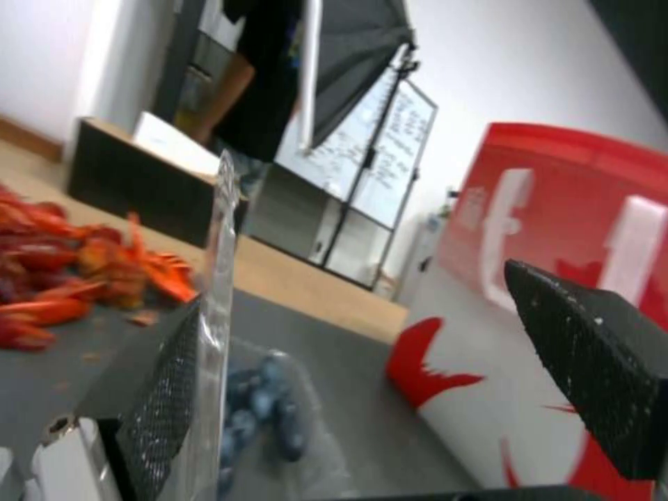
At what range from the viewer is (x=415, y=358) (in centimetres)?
43.6

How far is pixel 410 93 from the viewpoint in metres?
2.711

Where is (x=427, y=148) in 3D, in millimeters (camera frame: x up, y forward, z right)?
(670, 2902, 804)

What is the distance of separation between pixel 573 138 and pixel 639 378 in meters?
0.315

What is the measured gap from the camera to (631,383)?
0.227 feet

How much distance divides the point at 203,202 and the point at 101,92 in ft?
0.892

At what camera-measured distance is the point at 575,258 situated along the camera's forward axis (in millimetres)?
304

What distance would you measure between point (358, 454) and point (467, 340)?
16.4cm

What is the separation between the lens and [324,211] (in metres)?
2.791

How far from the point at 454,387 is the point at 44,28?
2.282ft

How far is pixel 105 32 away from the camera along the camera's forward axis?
0.544m

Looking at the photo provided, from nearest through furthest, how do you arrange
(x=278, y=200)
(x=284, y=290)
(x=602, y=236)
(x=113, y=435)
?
(x=113, y=435)
(x=602, y=236)
(x=284, y=290)
(x=278, y=200)

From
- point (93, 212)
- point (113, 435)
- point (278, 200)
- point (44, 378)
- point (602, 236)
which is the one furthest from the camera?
point (278, 200)

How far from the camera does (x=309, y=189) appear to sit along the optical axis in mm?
2694

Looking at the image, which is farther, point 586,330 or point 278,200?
point 278,200

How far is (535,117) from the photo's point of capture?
10.370 feet

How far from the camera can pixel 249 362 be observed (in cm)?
32.8

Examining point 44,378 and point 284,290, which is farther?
point 284,290

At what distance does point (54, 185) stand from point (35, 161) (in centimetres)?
7.3

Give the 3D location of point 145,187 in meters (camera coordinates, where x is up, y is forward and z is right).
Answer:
(0.067, 0.462, -0.261)

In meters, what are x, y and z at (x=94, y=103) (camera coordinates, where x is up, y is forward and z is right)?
(0.190, 0.565, -0.407)

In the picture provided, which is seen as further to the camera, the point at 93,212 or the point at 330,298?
the point at 330,298

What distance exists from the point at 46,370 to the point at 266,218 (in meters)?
2.475
